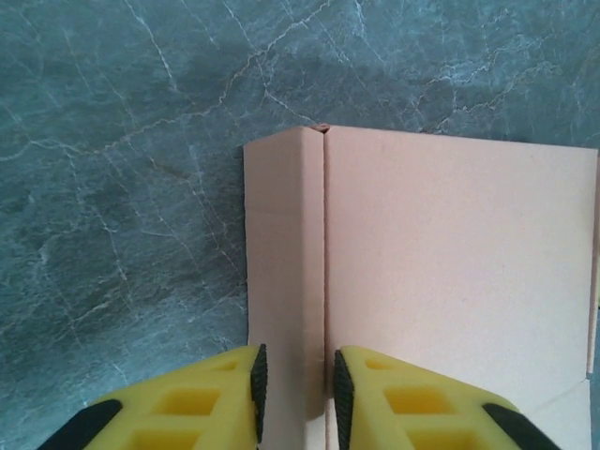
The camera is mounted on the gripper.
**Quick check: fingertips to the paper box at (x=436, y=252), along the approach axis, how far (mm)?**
30

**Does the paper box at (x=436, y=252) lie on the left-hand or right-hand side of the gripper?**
right

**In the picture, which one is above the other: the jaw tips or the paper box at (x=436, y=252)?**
the paper box at (x=436, y=252)

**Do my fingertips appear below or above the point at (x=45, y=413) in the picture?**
above

